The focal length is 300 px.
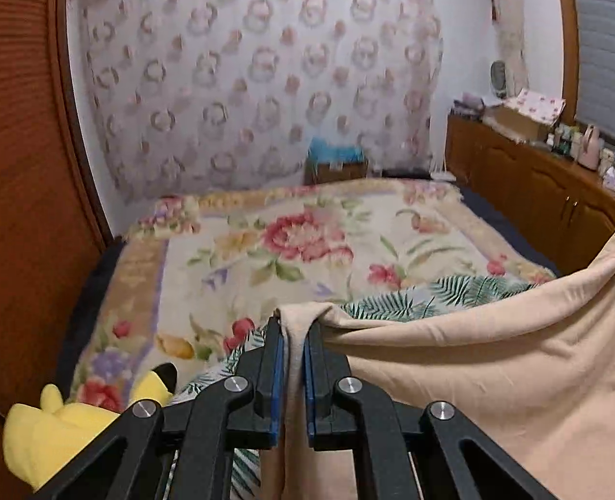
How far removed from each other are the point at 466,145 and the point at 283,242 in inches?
58.43

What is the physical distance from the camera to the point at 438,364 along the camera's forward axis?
0.15 meters

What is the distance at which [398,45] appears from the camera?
55.38 inches

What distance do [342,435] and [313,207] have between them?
0.98 metres

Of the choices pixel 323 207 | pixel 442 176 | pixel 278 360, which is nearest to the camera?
pixel 278 360

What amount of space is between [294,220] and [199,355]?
55.9 centimetres

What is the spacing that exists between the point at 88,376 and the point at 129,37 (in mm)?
1693

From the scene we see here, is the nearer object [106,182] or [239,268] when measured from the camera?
[239,268]

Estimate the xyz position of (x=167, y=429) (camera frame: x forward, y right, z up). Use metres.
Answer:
(0.059, -0.035, -0.045)

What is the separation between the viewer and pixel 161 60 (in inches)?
49.19

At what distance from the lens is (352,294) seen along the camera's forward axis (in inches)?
26.41

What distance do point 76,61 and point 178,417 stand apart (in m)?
1.98

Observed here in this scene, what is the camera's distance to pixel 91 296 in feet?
1.88

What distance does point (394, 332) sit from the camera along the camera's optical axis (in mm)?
145

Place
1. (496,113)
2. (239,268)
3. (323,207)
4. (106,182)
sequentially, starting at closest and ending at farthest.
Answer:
(239,268), (323,207), (496,113), (106,182)

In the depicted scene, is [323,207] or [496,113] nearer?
[323,207]

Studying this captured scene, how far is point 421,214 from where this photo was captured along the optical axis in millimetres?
988

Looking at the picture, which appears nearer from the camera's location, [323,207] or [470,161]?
[323,207]

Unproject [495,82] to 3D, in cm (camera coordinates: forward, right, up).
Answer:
(150.8, 130.4, 114.8)

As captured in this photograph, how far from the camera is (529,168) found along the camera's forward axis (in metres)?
1.16

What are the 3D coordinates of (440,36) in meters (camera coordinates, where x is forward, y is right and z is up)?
(1.390, 0.856, 1.346)

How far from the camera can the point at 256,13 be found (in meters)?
1.22

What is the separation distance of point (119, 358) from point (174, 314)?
0.17m
